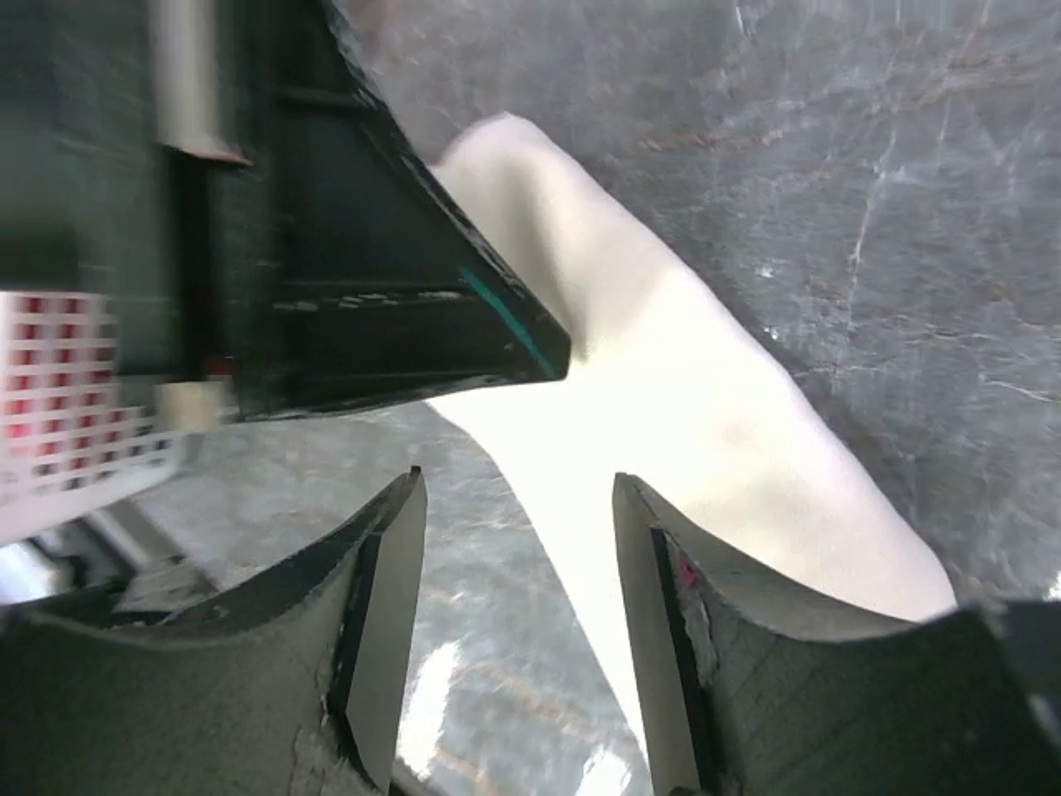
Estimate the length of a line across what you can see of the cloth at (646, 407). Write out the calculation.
True size: about 7.9 cm
Opposite edges: (513, 489), (755, 341)
Size in the image = sqrt((755 - 513)^2 + (489 - 341)^2) = 284 px
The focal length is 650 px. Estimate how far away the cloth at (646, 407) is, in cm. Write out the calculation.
Distance from the camera = focal length * true size / size in the image = 650 * 7.9 / 284 = 18.1 cm
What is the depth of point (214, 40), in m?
0.098
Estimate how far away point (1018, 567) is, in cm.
14.5
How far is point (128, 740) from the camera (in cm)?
4.4
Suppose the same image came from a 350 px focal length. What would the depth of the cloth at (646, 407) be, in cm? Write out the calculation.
Distance from the camera = focal length * true size / size in the image = 350 * 7.9 / 284 = 9.7 cm
